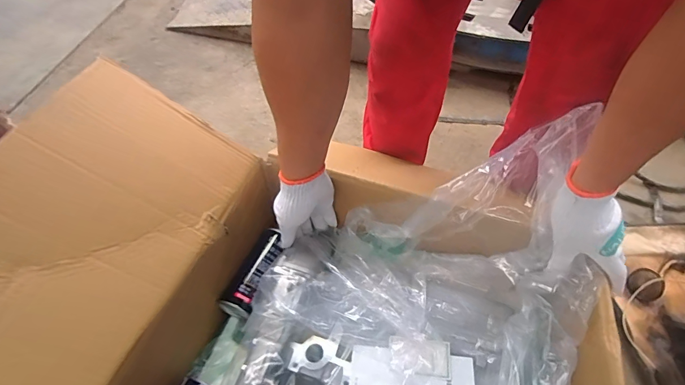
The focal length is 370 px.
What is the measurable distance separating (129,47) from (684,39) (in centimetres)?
156.7

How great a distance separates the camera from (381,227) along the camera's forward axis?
0.596 meters

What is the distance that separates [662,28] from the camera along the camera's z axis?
31.6 centimetres

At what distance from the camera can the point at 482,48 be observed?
1.246 m

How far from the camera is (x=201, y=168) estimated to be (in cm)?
59.3

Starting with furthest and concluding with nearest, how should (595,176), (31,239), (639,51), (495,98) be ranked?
(495,98), (31,239), (595,176), (639,51)

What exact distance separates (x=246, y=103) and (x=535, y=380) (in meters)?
1.050

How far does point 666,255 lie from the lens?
0.850 meters

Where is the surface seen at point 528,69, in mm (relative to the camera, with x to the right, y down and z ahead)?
(305, -200, 597)

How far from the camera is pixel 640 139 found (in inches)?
14.36

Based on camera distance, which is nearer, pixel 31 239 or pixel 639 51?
pixel 639 51

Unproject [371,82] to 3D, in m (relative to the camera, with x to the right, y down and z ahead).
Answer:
(0.050, -0.183, 0.621)

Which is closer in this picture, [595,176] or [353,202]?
[595,176]

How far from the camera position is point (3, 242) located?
1.419 feet

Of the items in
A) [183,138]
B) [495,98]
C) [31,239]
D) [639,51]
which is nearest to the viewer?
[639,51]

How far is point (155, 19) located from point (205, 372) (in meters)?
1.426

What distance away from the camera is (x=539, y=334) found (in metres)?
0.466

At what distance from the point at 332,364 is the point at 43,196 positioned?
1.370ft

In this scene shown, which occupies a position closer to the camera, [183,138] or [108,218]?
[108,218]

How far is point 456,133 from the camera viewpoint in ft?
3.739

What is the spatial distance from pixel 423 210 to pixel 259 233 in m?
0.289

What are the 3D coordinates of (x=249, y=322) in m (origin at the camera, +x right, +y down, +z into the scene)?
(-0.133, 0.187, 0.550)

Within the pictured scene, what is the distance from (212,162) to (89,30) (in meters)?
1.288
